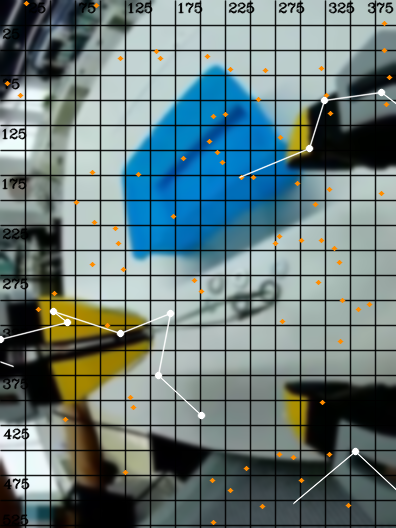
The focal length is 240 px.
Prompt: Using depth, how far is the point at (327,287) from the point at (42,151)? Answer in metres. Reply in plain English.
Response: I get 3.682 m.

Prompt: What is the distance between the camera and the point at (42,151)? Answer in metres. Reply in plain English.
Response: I'd say 2.545 m.

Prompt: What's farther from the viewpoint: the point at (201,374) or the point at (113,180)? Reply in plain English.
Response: Farther: the point at (113,180)

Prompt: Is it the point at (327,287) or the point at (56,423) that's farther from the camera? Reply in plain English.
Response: My answer is the point at (56,423).

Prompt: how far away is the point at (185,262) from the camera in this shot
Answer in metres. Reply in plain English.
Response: It's roughly 0.250 m from the lens.

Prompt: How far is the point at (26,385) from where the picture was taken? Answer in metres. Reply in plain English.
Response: Roughly 0.080 m from the viewpoint.

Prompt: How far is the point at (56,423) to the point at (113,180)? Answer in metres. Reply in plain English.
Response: About 4.288 m apart.

